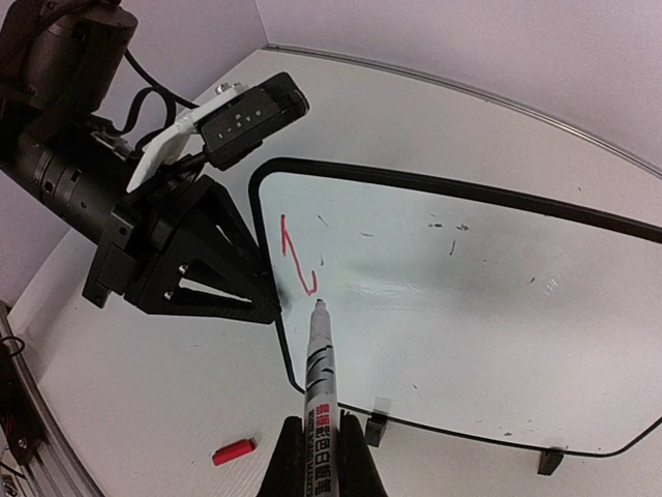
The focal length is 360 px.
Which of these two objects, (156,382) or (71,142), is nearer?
(71,142)

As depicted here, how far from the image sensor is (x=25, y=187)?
15.6 centimetres

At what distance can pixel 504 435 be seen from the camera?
23.1cm

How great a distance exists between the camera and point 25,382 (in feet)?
1.165

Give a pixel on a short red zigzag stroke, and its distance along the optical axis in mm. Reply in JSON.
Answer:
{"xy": [295, 254], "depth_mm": 194}

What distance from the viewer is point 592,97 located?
1.233 feet

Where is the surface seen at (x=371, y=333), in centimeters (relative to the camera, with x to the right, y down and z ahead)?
(2.9, 5.0, 21.0)

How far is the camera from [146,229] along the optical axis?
15.5 cm

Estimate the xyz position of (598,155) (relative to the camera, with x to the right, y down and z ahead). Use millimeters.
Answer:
(382, -132, 381)

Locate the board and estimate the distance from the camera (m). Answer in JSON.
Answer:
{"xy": [465, 311], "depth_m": 0.176}

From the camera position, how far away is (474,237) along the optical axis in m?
0.151

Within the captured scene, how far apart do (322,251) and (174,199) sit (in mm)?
81

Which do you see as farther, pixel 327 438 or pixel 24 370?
pixel 24 370

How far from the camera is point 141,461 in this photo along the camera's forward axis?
0.294 meters

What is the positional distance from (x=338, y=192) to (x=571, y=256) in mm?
114

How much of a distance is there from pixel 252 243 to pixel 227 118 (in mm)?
76

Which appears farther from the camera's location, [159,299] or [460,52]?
[460,52]

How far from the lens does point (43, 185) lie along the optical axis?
6.00 inches

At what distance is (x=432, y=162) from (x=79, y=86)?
0.385m

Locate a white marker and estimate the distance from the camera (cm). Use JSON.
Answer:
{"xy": [319, 362], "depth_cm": 11.2}
